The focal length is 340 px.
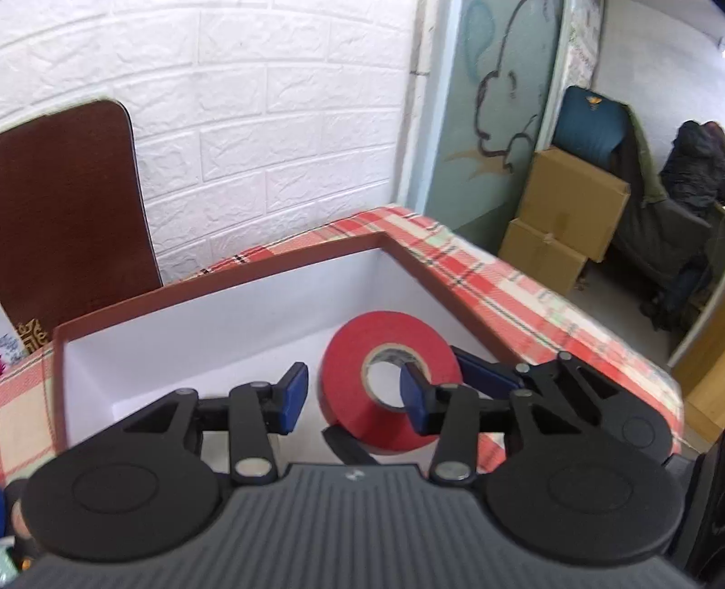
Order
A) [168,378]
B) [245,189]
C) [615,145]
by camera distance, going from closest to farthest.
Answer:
[168,378] < [245,189] < [615,145]

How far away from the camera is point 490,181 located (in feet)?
3.26

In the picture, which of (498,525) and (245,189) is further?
(245,189)

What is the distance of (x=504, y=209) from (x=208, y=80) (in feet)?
3.91

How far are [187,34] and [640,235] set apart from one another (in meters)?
1.64

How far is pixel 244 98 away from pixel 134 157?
0.15 metres

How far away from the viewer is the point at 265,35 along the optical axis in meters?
0.32

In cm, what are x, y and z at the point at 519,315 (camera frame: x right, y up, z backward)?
(21.2, -3.1, -39.1)

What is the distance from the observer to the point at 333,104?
1.503ft

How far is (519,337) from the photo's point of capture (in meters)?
0.36

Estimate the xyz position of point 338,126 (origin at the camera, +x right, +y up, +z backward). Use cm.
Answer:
(-2.3, 26.0, -48.9)

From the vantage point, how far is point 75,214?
0.827 feet

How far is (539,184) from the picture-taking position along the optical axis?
1.04 metres

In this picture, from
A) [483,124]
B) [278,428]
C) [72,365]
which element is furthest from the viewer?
[483,124]

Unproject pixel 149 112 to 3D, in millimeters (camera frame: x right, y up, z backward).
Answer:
(-219, 193, -279)

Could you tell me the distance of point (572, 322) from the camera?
0.39m

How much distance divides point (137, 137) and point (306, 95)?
24.0 centimetres

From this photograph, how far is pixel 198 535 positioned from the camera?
0.04 m

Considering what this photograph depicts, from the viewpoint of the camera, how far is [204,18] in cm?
25.3

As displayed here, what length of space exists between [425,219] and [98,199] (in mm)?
483

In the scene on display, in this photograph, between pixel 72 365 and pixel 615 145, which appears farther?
pixel 615 145

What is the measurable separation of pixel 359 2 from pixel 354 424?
0.54 metres

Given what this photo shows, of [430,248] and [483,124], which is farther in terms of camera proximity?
[483,124]
